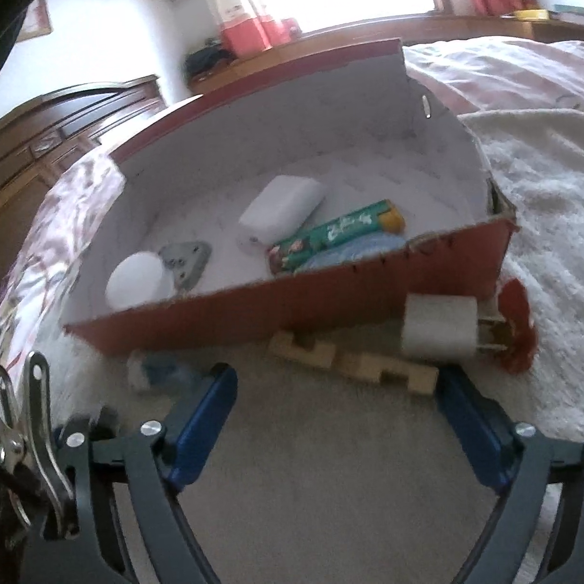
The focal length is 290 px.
Query: relative to the camera, is the green packet farther or closer than the white plug adapter?
(A) closer
(B) farther
Result: (B)
Query: For the white plug adapter, the stationary target, which direction must the grey perforated plate at (x=186, y=260) be moved horizontally in the image?
(A) right
(B) left
Result: (A)
Query: If the robot picked up the white plug adapter, which horizontal direction would it need to carry it to reach the white rounded case at (x=282, y=205)?
(A) left
(B) right
Result: (A)
Query: Assuming the white rounded case at (x=282, y=205) stays put, should the white plug adapter be carried down or up in the picture to reach it?
(A) down
(B) up
Result: (B)
Query: The green packet is fixed in place; which horizontal direction should the grey perforated plate at (x=186, y=260) be shifted to reach it?
(A) left
(B) right
Result: (B)
Query: Moving the notched wooden block at (x=352, y=363) so it sits at the grey perforated plate at (x=186, y=260): farther from the camera, or closer to the camera?
(A) closer
(B) farther
Result: (B)
Query: Relative to the notched wooden block at (x=352, y=363), which way is the grey perforated plate at (x=186, y=260) in the photo: right or left?
(A) left
(B) right
Result: (A)
Query: The green packet doesn't move. Which direction in the frame, up or down, does the notched wooden block at (x=352, y=363) have to travel to reach it?
(A) up
(B) down
Result: (A)
